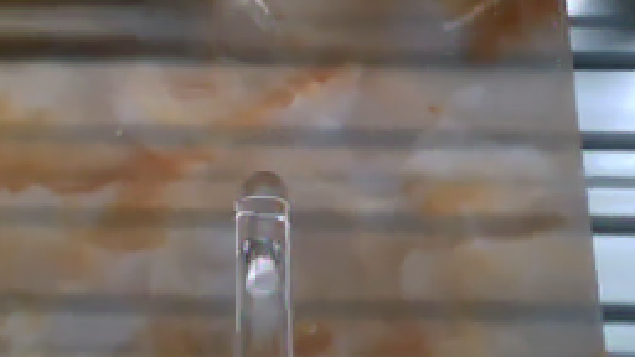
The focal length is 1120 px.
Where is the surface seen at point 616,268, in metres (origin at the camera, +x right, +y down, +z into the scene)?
(0.133, 0.040, 0.505)

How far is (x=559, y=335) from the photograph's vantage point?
496mm

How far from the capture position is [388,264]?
50.5cm

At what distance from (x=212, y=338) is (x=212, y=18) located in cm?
15.3

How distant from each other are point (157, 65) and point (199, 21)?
1.19 inches

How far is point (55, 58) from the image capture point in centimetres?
53.1

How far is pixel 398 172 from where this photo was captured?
0.516 metres

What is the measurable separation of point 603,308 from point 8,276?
0.266 m

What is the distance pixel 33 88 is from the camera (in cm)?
52.7

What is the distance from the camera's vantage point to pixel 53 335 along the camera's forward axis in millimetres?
496

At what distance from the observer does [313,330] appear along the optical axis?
0.496 m

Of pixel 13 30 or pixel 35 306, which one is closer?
pixel 35 306

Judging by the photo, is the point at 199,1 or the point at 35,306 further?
the point at 199,1

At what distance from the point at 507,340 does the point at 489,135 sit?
0.095 metres

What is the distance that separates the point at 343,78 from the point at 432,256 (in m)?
0.094

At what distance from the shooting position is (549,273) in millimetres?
503

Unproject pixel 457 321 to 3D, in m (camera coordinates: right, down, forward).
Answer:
(0.062, 0.063, 0.498)

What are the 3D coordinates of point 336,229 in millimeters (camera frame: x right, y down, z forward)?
(8, 23, 509)

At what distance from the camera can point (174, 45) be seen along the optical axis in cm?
53.2

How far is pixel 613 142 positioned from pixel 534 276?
0.074 metres
